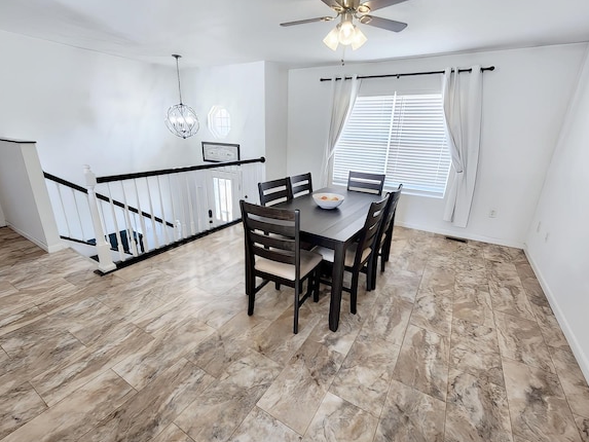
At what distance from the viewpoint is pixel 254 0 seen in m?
2.09

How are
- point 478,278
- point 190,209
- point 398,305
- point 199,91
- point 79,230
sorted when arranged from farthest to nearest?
1. point 199,91
2. point 79,230
3. point 190,209
4. point 478,278
5. point 398,305

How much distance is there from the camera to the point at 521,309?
2.35 meters

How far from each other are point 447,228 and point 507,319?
190 cm

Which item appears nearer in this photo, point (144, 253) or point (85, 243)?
point (144, 253)

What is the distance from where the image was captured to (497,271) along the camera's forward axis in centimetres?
296

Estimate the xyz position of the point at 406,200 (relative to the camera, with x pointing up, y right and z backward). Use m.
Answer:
(0.31, 1.72, -4.14)

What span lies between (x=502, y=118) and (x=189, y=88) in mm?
5118

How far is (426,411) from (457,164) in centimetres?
309

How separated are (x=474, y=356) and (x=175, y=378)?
1969mm

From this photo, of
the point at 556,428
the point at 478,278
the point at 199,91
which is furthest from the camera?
the point at 199,91

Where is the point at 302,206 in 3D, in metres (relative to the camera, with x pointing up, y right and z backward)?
(0.14, 0.08, -2.58)

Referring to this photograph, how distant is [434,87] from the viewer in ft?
11.7

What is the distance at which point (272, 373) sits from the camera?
1678 millimetres

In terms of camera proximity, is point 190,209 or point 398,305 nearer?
point 398,305

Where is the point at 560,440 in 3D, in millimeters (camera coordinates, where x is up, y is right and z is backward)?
(-1099, 1334, -1352)

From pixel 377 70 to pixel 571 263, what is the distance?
3.21m

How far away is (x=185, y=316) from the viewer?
216 centimetres

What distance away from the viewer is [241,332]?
6.57 ft

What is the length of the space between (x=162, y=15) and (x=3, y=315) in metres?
2.82

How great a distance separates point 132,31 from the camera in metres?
2.95

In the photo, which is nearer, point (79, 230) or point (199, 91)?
point (79, 230)

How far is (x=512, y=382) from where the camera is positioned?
5.45ft
